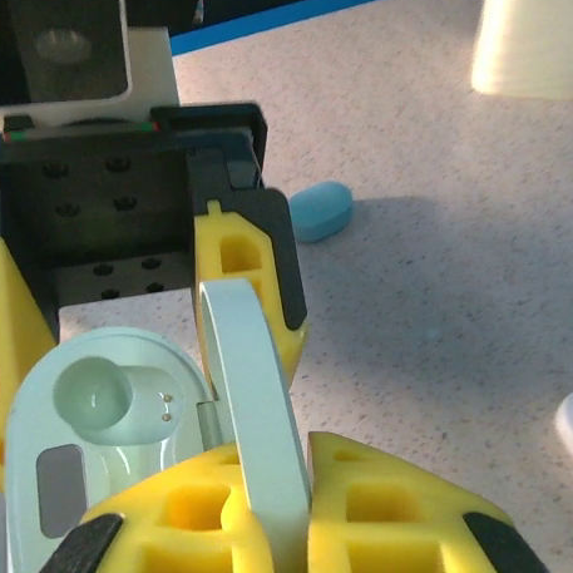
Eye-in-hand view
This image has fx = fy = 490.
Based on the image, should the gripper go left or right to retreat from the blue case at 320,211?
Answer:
left
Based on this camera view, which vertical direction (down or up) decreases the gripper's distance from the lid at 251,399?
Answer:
up
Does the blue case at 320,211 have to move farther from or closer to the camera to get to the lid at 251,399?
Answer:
closer
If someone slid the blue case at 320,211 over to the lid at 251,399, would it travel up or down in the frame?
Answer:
down
